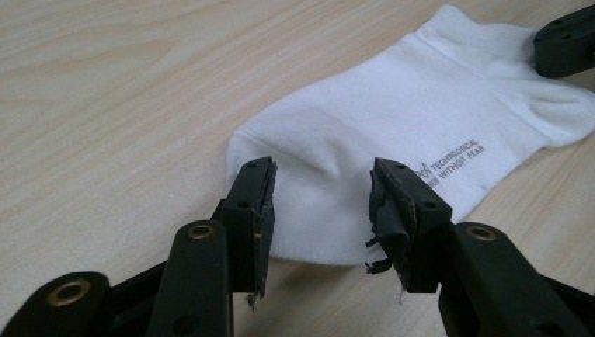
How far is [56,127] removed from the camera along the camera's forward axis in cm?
11.8

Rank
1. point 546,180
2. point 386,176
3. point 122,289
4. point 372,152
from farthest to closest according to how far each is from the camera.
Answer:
1. point 546,180
2. point 372,152
3. point 386,176
4. point 122,289

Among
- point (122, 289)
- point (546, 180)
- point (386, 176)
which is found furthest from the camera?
point (546, 180)

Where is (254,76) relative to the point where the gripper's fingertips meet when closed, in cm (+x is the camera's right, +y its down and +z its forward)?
(-2.9, -5.0, 2.8)

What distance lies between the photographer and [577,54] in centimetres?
14.4

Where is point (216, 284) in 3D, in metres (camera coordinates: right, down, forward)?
(-0.014, 0.020, 0.053)

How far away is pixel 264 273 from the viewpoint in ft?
0.262

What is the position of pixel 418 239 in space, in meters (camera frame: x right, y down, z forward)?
(0.028, 0.016, 0.070)

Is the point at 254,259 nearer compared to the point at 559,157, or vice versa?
the point at 254,259

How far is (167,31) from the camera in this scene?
0.480ft

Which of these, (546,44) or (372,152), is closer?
(372,152)

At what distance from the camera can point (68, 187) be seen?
0.109 metres

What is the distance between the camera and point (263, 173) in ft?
0.285

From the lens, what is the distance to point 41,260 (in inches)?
3.84

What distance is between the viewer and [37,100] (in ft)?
0.399

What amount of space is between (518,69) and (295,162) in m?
0.134

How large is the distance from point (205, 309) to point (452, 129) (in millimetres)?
117

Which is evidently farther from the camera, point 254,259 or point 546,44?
point 546,44

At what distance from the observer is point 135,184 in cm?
11.2

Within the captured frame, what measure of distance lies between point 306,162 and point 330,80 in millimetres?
56

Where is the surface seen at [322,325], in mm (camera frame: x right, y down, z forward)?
(8, 51, 100)

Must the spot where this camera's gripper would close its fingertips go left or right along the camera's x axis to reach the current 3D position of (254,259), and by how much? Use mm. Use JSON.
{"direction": "left", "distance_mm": 20}

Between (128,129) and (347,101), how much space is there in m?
0.089

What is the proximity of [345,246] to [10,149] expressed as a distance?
0.126 m

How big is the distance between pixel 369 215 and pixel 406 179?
0.060ft

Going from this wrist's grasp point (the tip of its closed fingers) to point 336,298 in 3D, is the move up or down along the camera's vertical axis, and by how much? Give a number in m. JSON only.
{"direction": "down", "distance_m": 0.037}

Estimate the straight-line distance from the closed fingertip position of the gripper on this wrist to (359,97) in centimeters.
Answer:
4.4
